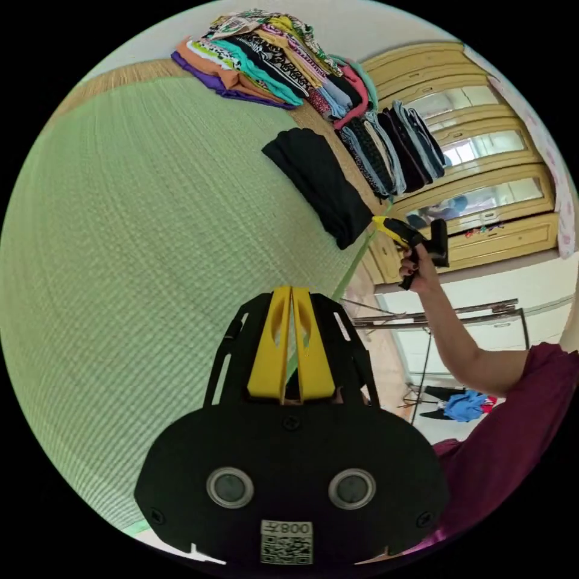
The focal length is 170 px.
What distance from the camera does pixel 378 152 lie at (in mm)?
325

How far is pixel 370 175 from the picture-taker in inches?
15.18
